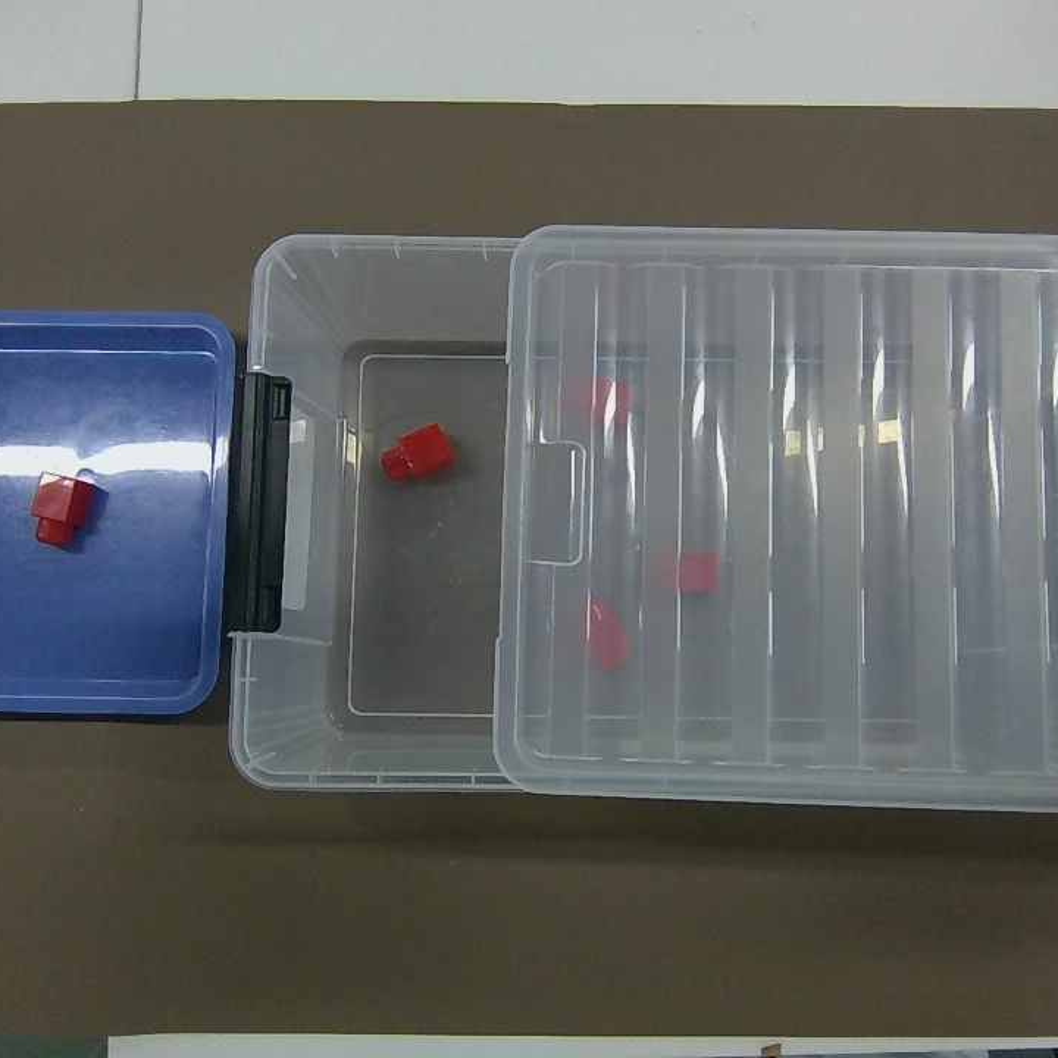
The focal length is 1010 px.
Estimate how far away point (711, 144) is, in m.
0.89
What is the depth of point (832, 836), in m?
0.83
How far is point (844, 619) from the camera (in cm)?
67.5
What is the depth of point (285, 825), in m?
0.84
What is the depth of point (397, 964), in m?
0.82
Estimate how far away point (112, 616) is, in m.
0.84
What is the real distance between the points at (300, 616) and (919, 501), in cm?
49.7
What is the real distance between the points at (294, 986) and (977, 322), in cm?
72.8
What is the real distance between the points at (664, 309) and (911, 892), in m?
0.51
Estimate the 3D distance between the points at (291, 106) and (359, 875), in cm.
66.7
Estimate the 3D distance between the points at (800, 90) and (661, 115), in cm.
12.9
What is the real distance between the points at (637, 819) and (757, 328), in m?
0.41
